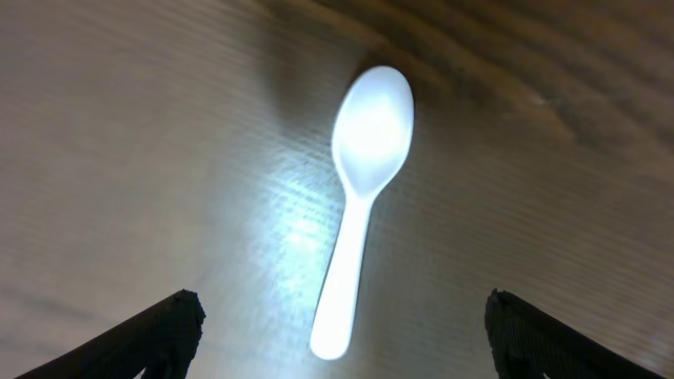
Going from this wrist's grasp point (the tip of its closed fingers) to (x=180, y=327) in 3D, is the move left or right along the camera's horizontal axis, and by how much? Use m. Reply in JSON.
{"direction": "left", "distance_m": 0.040}

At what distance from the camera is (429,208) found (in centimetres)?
16.3

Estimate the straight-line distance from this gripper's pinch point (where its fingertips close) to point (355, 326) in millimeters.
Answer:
109

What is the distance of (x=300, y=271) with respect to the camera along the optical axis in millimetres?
181

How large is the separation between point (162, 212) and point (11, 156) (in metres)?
0.08

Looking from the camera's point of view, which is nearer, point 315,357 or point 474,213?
point 474,213

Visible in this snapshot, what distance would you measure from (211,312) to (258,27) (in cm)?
15.3

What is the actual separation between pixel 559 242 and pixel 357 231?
99 mm

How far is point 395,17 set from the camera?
0.13 meters

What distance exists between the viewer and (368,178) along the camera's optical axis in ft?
0.51

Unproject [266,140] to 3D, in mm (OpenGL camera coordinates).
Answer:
(-33, 22, -154)

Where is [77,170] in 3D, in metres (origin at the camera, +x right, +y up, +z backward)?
(-0.128, 0.010, -0.166)

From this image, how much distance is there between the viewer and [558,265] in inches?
6.74

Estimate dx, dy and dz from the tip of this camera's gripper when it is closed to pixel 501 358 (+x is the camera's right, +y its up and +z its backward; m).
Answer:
(0.042, -0.009, 0.009)

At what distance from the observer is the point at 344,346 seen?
0.657ft

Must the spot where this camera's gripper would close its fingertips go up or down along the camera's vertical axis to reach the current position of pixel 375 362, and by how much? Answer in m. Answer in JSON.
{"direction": "down", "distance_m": 0.070}

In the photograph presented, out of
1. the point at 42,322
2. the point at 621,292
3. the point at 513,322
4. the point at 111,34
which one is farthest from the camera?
the point at 42,322

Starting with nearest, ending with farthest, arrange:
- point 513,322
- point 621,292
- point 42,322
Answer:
point 513,322, point 621,292, point 42,322

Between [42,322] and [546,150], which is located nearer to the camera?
[546,150]

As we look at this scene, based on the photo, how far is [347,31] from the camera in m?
0.14

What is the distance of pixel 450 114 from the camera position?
14.6 centimetres

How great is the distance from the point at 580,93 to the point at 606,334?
0.450 feet

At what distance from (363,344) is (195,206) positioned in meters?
0.12

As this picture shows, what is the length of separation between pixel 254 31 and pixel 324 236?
0.10 m

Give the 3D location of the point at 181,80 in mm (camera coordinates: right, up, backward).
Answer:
(-68, 47, -146)

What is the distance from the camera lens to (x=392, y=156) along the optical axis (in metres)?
0.15

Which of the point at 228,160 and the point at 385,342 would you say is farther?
the point at 385,342
